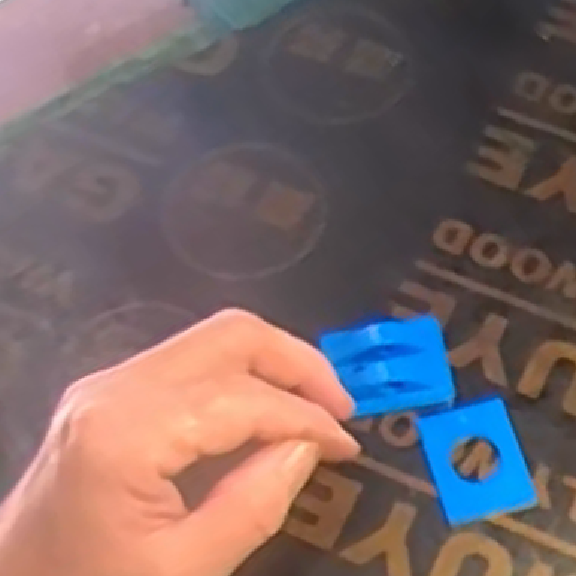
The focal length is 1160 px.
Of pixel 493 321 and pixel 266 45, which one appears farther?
pixel 266 45

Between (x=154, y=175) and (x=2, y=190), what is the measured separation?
6.1cm

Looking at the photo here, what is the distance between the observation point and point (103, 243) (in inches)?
18.21

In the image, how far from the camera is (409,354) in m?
0.415

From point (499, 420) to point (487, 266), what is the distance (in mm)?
64

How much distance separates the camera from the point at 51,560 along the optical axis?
33.8 cm

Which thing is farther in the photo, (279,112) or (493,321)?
(279,112)

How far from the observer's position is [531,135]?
47.5 cm

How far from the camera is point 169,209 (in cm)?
46.5

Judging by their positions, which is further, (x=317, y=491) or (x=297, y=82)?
(x=297, y=82)

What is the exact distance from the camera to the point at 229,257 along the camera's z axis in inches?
17.72

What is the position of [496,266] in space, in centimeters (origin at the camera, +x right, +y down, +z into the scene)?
(8.0, -0.8, 44.1)

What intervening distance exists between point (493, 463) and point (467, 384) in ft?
0.101

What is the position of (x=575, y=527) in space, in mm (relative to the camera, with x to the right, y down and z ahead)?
(98, 81, 385)

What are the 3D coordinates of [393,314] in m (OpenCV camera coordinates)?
(0.039, 0.010, 0.429)

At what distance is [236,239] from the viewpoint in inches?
17.85

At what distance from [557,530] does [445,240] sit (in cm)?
12.3

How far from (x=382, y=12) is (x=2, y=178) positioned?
178mm

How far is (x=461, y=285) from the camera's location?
43.8 cm

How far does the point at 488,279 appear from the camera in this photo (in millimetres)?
439

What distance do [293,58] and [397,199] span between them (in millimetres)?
89
